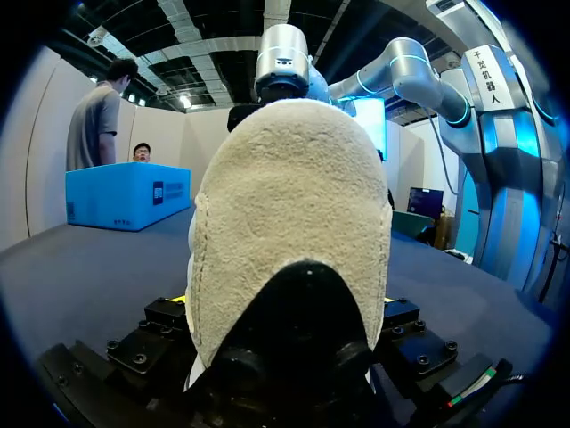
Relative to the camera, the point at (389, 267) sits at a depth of 9.5 in.
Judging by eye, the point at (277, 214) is 2.4 in from the camera.
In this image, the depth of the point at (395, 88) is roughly 12.9 in.
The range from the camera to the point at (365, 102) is 58.6 in.
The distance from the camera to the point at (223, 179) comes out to 2.6 in.
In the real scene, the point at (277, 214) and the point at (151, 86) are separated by 234.8 in, point to point.
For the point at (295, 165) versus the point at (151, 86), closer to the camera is the point at (295, 165).
